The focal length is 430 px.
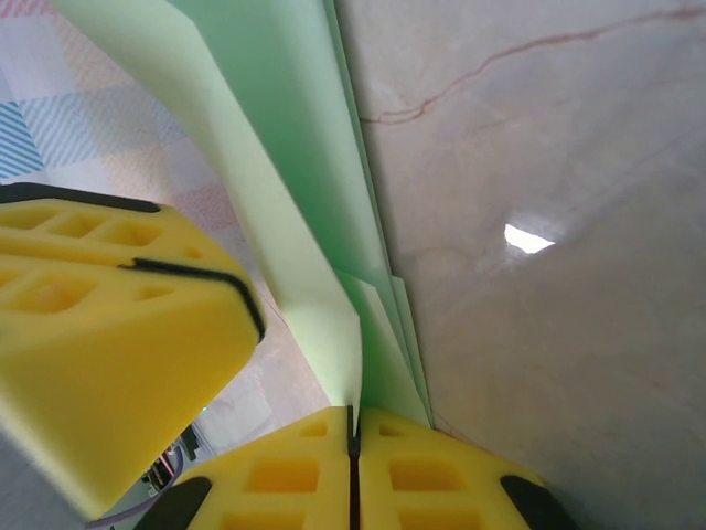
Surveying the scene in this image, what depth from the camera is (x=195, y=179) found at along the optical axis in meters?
0.127

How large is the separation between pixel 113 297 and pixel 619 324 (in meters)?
0.070

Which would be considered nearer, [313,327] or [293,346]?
[313,327]

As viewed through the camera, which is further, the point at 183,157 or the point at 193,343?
the point at 183,157

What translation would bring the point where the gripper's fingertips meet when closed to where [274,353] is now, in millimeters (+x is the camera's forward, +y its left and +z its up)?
(38, 24, 9)

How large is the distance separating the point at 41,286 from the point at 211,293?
28 mm

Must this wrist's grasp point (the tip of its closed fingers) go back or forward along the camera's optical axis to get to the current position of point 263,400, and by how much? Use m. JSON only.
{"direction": "forward", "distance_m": 0.067}

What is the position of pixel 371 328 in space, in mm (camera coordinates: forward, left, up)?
(76, -4, -11)

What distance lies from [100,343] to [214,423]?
0.750ft

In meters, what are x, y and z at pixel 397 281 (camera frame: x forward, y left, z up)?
(0.069, -0.008, -0.002)

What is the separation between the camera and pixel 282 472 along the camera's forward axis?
70 millimetres

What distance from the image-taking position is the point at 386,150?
0.200 ft

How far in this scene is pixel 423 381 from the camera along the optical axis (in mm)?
75

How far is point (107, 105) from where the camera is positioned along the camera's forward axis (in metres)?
0.173

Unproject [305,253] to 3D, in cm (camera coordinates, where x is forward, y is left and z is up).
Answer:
(8.2, 0.8, 0.2)

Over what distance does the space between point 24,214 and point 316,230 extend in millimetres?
65

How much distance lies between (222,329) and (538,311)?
5.1cm

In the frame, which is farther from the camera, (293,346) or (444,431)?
(293,346)

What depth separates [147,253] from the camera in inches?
3.22

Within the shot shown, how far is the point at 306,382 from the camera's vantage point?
120mm

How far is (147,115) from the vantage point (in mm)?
139

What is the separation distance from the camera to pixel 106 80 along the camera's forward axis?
160 mm

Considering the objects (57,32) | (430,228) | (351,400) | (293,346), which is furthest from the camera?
(57,32)

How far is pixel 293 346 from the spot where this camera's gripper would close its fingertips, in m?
0.031

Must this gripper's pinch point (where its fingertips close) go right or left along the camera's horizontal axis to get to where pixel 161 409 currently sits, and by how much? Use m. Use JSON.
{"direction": "left", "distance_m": 0.033}

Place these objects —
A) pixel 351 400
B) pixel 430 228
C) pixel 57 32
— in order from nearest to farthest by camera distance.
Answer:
pixel 430 228
pixel 351 400
pixel 57 32
